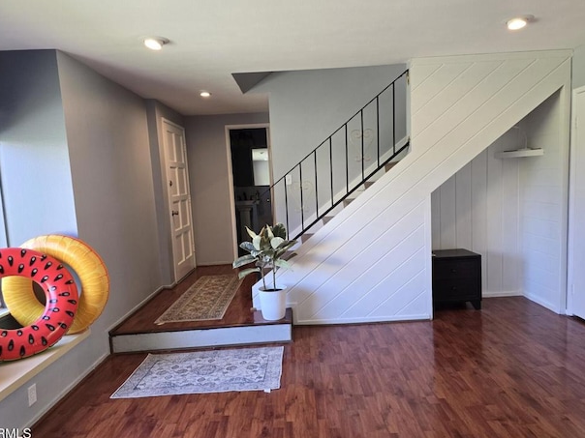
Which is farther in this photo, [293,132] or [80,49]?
[293,132]

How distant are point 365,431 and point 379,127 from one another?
3.33 m

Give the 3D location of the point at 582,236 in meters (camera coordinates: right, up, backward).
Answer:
(2.64, -0.16, -3.42)

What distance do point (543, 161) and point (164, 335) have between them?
13.3 feet

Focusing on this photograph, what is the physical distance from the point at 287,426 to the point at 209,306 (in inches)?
76.9

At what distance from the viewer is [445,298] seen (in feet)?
12.8

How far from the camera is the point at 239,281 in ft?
16.2

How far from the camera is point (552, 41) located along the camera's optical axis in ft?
10.4

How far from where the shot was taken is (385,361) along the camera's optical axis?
9.63 feet

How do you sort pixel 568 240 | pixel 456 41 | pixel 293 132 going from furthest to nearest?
pixel 293 132 > pixel 568 240 > pixel 456 41

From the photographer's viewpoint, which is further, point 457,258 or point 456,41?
point 457,258

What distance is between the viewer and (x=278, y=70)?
3.56 metres

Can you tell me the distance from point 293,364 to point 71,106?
2.65 meters

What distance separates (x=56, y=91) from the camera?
111 inches

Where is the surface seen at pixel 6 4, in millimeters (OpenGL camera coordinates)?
(-1585, 1191, -2109)

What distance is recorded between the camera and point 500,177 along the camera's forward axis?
4.19m

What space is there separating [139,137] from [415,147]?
9.89ft

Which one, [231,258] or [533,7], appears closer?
[533,7]

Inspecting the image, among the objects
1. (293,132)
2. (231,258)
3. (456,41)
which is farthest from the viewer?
(231,258)

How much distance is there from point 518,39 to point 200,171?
4398mm

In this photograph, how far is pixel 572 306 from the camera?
3.59 metres

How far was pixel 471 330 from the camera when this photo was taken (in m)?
3.43

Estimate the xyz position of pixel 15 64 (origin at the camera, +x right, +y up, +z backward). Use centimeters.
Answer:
(-204, 114, -280)
